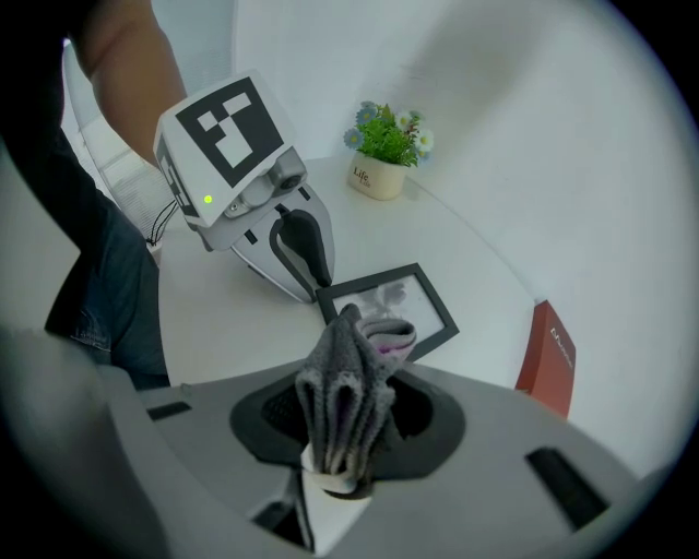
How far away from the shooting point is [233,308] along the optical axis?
6.50 inches

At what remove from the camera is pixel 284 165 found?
0.334 ft

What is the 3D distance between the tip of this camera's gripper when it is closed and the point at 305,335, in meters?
0.073

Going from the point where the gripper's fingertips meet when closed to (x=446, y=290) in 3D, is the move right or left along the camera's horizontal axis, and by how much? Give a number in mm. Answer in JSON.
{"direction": "right", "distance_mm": 153}

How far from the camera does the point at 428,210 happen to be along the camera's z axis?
0.346 meters

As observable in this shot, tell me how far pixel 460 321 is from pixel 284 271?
9.32 inches

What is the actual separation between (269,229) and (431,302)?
0.683ft

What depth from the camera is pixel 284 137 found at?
0.093 m

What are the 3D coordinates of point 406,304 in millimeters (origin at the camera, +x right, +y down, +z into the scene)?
(71, 36, 199)

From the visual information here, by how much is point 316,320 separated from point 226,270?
13.8cm

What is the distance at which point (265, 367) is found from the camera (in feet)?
0.467

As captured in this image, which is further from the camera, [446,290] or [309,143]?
[309,143]

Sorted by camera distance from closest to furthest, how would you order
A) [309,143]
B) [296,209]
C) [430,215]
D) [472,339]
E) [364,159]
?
[296,209], [472,339], [364,159], [430,215], [309,143]

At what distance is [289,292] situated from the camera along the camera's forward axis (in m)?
0.155

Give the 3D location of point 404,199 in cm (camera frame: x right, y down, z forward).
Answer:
(12.6, -17.7, 35.2)

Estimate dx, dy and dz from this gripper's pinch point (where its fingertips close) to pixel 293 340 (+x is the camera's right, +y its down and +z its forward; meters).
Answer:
(-0.053, 0.015, 0.055)

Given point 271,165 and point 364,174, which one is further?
point 364,174

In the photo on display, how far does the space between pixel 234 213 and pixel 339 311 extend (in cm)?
13.7

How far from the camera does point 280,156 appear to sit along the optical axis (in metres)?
0.099

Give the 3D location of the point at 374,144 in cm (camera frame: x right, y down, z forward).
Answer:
(4.5, -24.8, 26.2)

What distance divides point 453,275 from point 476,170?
0.863 ft

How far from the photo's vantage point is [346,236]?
0.833 feet

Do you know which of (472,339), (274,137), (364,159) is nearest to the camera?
(274,137)

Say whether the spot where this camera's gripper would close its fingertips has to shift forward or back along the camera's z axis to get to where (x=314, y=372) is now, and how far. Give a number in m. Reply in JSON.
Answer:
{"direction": "back", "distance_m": 0.045}

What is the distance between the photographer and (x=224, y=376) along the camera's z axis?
12.8 cm

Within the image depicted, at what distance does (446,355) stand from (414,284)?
0.333 ft

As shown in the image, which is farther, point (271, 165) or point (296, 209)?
point (296, 209)
